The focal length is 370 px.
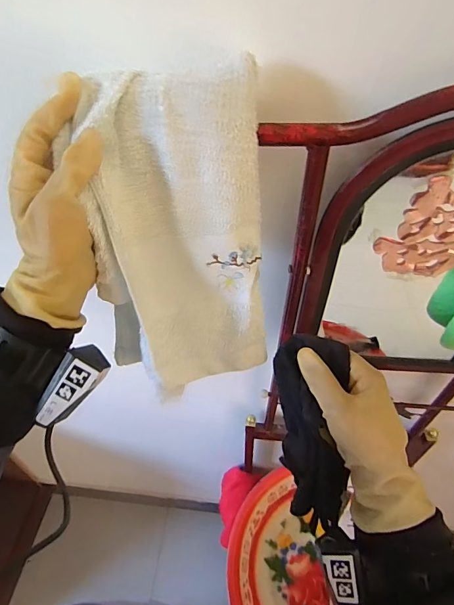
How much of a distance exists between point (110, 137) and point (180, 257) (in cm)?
11.2

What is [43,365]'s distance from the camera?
0.970 feet

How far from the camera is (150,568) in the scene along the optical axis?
4.478ft

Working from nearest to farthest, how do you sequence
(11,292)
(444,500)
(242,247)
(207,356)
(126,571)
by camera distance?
(11,292) < (242,247) < (207,356) < (126,571) < (444,500)

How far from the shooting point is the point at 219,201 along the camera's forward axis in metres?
0.306

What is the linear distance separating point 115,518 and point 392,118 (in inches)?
61.06

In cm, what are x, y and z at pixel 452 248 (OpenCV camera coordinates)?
(23.3, -5.6, 39.3)

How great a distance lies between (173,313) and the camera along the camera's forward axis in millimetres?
349

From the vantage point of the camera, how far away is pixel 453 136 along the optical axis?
0.320 m

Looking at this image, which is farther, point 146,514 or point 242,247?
point 146,514

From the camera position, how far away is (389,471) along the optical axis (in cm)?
30.3

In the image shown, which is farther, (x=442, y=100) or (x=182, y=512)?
(x=182, y=512)

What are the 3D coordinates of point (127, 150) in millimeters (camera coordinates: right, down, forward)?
(-82, -127, 305)

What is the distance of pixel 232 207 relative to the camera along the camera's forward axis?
30.8 cm

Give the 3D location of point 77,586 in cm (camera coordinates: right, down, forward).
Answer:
(-51.1, 97.2, 127.3)

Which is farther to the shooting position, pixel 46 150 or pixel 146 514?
pixel 146 514

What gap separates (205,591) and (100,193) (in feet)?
5.002

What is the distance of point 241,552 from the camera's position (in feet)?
2.301

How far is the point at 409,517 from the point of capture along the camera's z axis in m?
0.294

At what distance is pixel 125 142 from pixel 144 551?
152.1 centimetres

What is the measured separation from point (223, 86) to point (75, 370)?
0.798 feet

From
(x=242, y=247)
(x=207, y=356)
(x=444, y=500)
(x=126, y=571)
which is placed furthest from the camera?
(x=444, y=500)

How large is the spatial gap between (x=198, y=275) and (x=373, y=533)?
25.5cm
